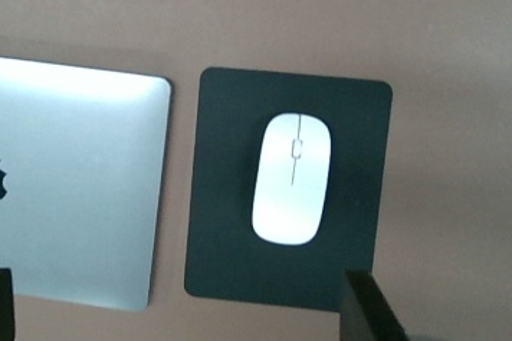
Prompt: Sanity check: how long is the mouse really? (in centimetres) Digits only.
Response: 11.3

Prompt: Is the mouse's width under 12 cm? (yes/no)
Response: yes

